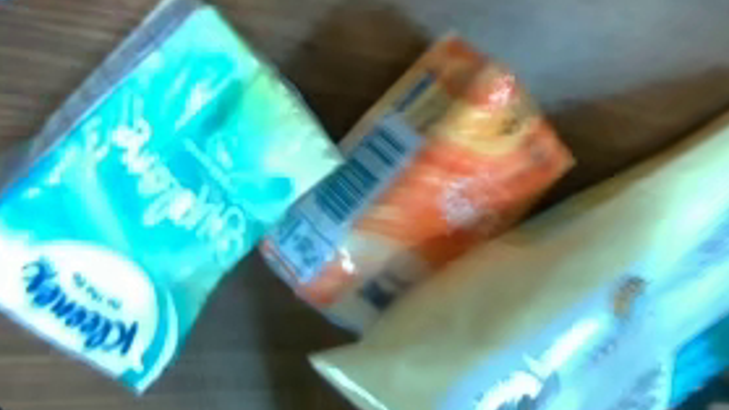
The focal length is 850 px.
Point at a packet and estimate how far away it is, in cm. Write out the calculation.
Location: (181, 147)
Edges: (31, 331), (258, 61)
Size in the image = sqrt((258 - 31)**2 + (331 - 61)**2) = 353 px
Actual size ~ 7.3 cm
Depth = focal length * actual size / size in the image = 850 * 7.3 / 353 = 17.6 cm
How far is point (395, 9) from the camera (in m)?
0.224
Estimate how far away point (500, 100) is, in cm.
21.4
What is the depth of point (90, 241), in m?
0.172
